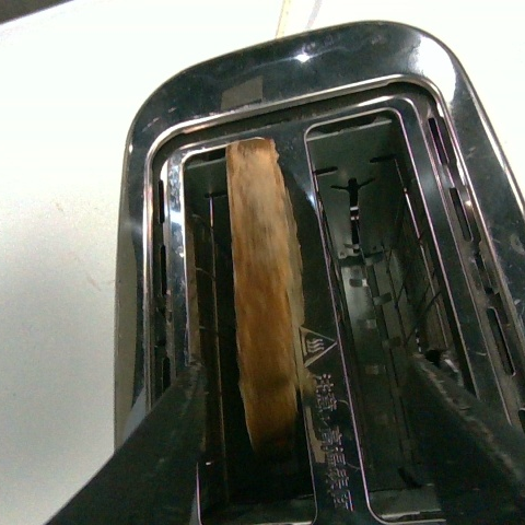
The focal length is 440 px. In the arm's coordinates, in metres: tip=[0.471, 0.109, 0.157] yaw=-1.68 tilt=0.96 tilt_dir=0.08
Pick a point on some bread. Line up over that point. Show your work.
Bread: at (264, 317)
Going straight down, the gripper lands at: (311, 392)
Offset right in the image ≈ -0.009 m
Offset up in the image ≈ 0.017 m
Image right, in the arm's axes = (cos(yaw), sin(yaw)) = (cos(-1.68), sin(-1.68)) = (-0.109, -0.994)
Image up, in the arm's axes = (-sin(yaw), cos(yaw)) = (0.994, -0.109)
Move = offset right × image right + offset up × image up = -0.009 × (-0.109, -0.994) + 0.017 × (0.994, -0.109) = (0.018, 0.007) m
Target = tip + move = (0.471, 0.109) + (0.018, 0.007) = (0.489, 0.116) m
Distance to move = √(0.018² + 0.007²) = 0.019 m
Already lined up (within 0.02 m)? 0.019 < 0.02, so yes
